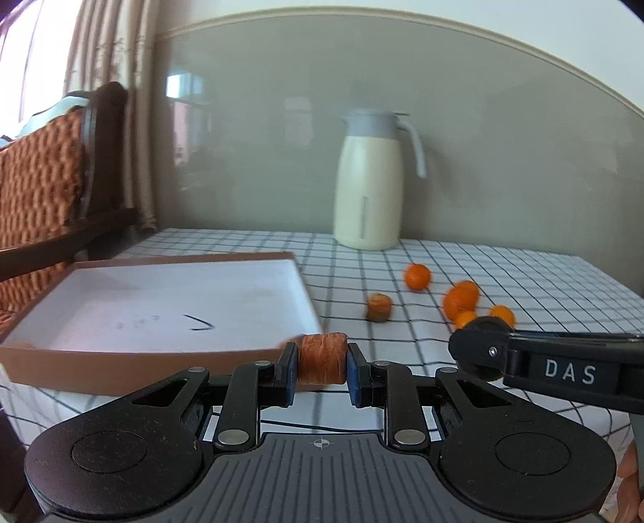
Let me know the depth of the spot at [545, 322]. 32.8 cm.
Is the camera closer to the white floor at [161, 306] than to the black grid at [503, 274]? Yes.
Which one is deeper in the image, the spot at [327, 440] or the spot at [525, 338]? The spot at [525, 338].
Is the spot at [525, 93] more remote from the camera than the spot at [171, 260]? Yes.
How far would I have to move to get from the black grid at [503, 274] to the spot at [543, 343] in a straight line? 48.2 cm.
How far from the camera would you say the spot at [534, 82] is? 50.2 cm.
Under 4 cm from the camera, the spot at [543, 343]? No.
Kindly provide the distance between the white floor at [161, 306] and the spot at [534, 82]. 93.3 cm.
